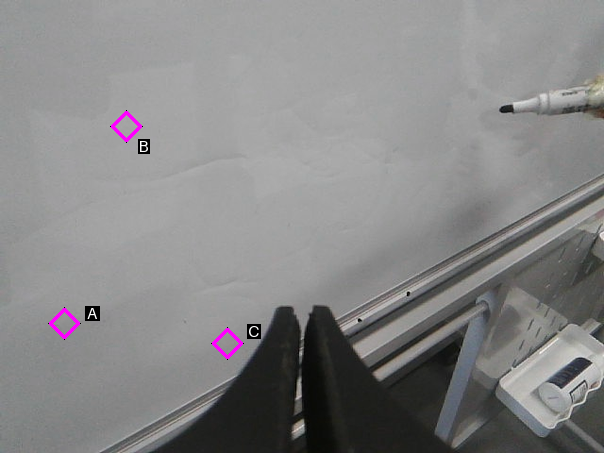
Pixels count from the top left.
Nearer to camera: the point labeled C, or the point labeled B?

The point labeled B

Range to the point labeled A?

Roughly 17.8 centimeters

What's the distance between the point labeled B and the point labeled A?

Roughly 8.0 centimeters

